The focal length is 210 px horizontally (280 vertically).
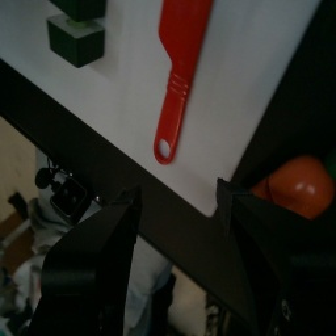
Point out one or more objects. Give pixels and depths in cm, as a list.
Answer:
- orange toy food (302, 184): 14.7 cm

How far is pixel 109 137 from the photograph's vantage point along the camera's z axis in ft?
0.824

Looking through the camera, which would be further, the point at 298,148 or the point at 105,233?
the point at 298,148

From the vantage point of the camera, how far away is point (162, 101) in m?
0.198

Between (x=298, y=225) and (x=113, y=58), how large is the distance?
7.72 inches

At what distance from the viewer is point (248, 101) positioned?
6.24 inches

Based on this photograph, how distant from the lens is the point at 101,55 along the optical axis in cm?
21.0

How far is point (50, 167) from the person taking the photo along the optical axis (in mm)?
339

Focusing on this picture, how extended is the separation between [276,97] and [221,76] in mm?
42

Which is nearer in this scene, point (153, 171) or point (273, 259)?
point (273, 259)

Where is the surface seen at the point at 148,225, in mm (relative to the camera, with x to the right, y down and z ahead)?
(-27, 55, 269)

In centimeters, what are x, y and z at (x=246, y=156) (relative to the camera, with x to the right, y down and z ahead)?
(6.5, -0.7, 17.4)

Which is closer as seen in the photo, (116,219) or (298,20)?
(116,219)

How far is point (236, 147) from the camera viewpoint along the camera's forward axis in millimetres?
176

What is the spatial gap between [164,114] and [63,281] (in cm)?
14.8

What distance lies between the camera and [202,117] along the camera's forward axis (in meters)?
0.182

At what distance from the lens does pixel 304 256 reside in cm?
7.1

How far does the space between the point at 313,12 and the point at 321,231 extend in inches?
4.13
